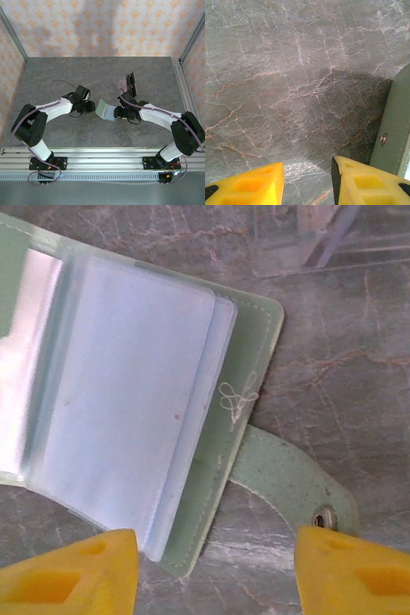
how far do the fingers have to go forward to get to the stand @ column 361, row 236
Give it in m. Tell me briefly. Answer: Estimated 0.06 meters.
How far should you strafe to line up with the stand @ column 361, row 236 (m)? Tell me briefly. Answer: Looks like 0.05 meters right.
